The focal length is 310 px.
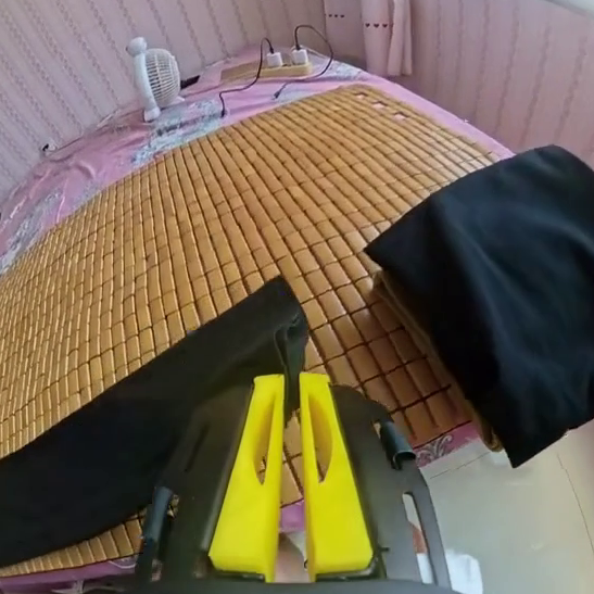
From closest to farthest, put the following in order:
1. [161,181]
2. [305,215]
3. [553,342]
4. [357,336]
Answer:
[553,342], [357,336], [305,215], [161,181]

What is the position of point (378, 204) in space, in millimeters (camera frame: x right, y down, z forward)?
(128, -151, 480)

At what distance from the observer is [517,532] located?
554mm

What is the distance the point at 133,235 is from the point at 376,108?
64.8 centimetres

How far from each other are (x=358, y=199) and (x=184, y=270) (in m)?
0.30

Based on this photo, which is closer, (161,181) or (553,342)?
(553,342)

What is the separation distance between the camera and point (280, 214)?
50.4cm

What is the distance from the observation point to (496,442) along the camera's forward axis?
0.24m

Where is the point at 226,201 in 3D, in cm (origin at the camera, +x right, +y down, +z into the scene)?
(-12.9, -18.4, 56.6)

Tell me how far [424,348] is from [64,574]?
60.8cm

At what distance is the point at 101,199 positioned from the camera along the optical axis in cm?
74.5

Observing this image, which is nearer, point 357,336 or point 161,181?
point 357,336

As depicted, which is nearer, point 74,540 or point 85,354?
point 74,540

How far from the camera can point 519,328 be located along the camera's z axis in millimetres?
224

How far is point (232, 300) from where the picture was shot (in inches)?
16.41

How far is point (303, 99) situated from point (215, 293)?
0.71 m

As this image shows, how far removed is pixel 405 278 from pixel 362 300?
0.328 feet

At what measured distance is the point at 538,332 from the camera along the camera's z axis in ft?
0.73

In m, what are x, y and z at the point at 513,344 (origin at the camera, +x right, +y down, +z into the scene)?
(0.180, 0.030, 0.217)

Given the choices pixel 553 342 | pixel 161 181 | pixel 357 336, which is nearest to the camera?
pixel 553 342

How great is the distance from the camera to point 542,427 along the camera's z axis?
198 mm

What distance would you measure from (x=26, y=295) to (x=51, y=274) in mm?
99

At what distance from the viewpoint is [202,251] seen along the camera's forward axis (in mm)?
491
